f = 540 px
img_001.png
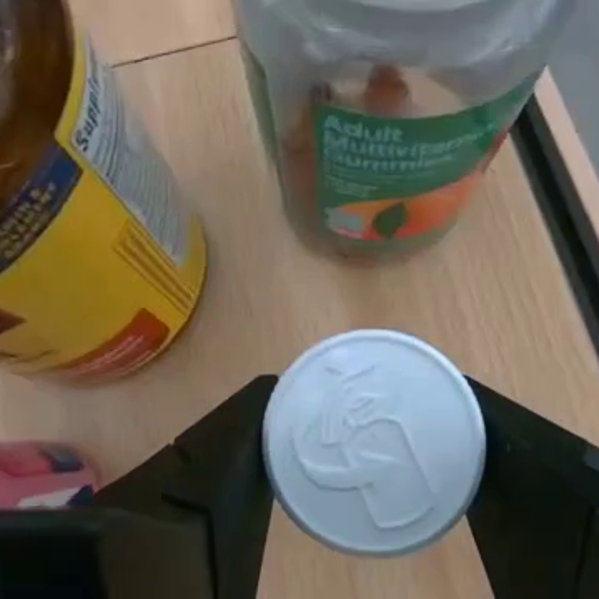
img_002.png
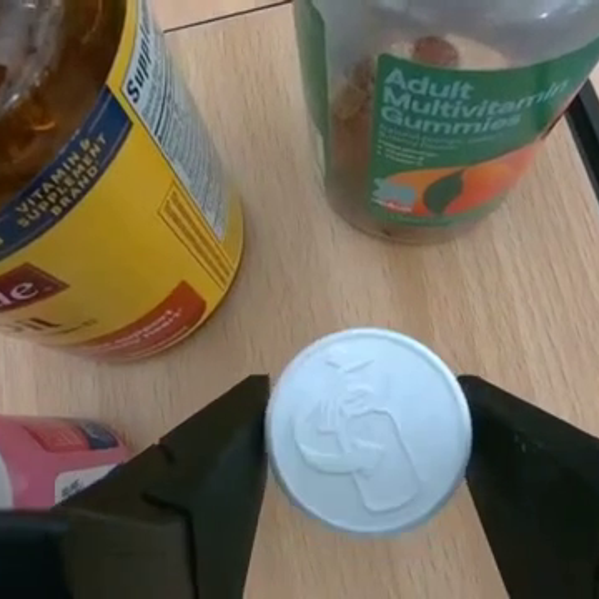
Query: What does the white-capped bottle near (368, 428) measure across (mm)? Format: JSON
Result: {"estimate_mm": 33}
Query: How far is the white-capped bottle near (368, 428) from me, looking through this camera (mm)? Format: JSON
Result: {"estimate_mm": 86}
